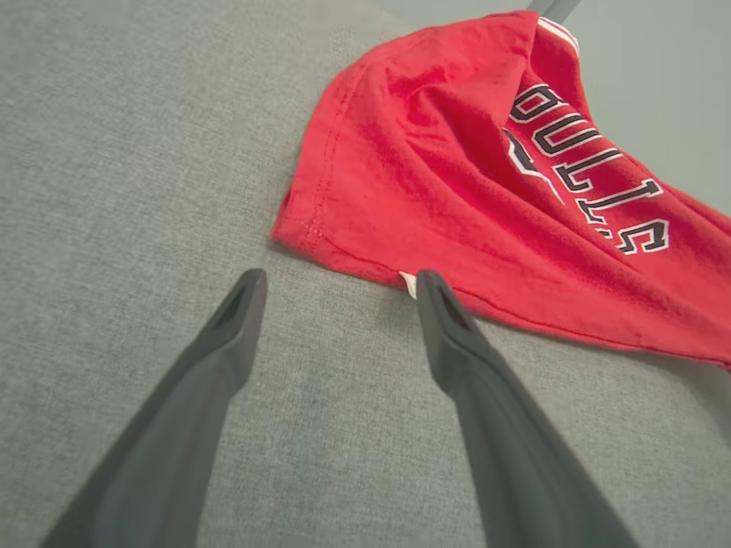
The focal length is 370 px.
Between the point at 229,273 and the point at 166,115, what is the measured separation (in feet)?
0.282

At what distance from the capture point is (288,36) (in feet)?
0.783

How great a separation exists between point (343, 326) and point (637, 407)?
182 millimetres

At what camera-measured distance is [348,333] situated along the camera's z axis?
160 mm

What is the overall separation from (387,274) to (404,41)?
197mm

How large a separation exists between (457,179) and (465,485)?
0.516 ft

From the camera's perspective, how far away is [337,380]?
0.492ft

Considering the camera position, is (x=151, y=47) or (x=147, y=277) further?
(x=151, y=47)

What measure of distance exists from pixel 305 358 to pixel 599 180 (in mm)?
262

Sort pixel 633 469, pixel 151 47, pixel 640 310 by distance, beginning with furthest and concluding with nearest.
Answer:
pixel 640 310 → pixel 633 469 → pixel 151 47

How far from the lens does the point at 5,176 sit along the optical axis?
0.121 m

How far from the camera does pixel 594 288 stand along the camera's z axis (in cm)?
23.1

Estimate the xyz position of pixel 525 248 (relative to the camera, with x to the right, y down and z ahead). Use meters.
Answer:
(0.091, -0.015, 0.222)

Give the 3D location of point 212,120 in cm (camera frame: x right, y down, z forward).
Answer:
(-7.5, -7.6, 17.4)

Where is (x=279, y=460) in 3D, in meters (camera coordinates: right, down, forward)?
(-0.031, 0.066, 0.131)

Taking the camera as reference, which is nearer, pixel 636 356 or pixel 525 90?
pixel 636 356

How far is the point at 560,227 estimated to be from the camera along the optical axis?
0.229 meters

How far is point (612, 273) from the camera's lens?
233 millimetres

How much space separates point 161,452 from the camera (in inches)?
2.31

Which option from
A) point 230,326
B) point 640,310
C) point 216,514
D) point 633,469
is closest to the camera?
point 230,326

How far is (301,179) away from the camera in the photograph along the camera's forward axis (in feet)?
0.575

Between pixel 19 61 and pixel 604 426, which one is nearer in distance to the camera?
pixel 19 61

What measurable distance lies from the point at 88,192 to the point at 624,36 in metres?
0.864
